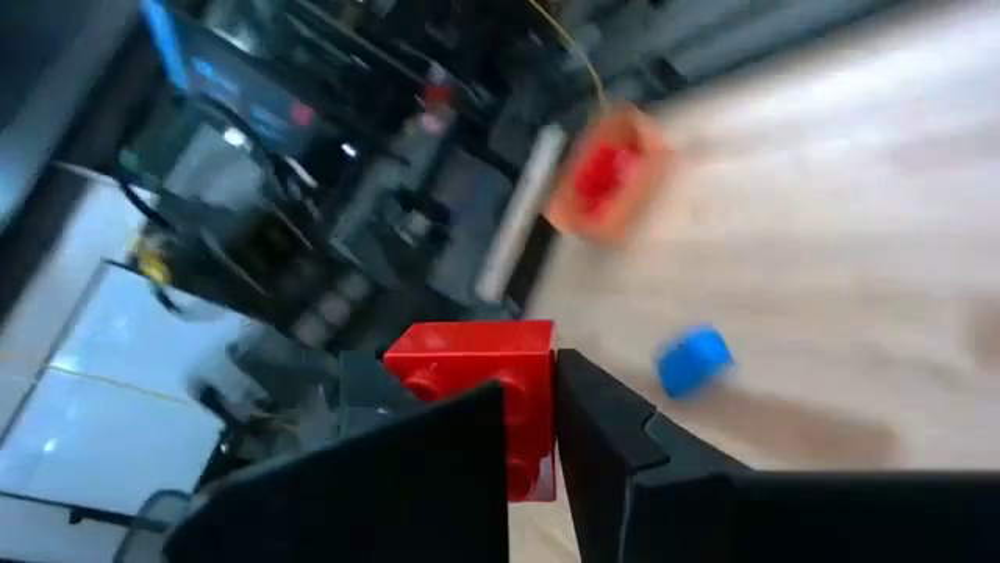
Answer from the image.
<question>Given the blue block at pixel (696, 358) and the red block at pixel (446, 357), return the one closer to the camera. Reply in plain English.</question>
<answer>For the blue block at pixel (696, 358) versus the red block at pixel (446, 357), closer to the camera is the red block.</answer>
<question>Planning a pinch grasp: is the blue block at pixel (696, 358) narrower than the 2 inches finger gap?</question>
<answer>Yep.</answer>
